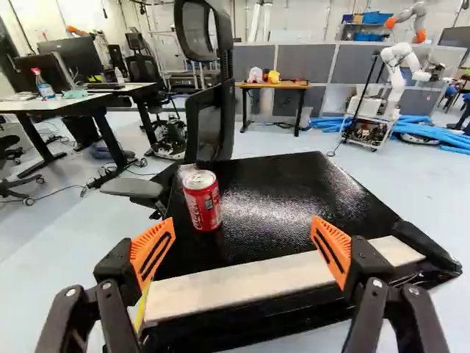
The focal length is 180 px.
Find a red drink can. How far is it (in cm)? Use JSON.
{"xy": [201, 199], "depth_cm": 28.3}
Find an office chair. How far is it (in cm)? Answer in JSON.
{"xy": [209, 118], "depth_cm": 65.7}
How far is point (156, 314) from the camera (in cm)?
22.5
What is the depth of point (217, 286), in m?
0.25
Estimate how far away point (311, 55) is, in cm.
252.7
